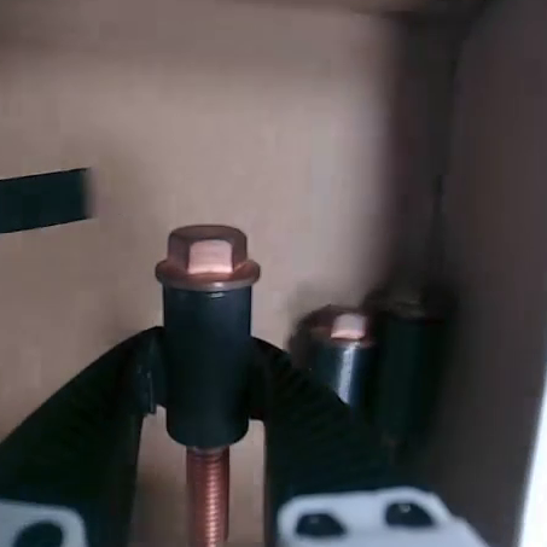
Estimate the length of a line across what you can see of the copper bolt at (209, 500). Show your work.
Actual span ~ 1.0 cm
Edges: (188, 500), (228, 500)
Span in the image = 228 - 188 = 40 px
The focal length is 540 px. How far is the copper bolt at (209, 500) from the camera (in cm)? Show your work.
Distance from the camera = focal length * actual span / span in the image = 540 * 1.0 / 40 = 13.5 cm
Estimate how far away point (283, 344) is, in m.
0.177
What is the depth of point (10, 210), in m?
0.186
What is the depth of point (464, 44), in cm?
16.4
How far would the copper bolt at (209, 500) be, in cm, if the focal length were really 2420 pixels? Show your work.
Distance from the camera = focal length * actual span / span in the image = 2420 * 1.0 / 40 = 60.5 cm
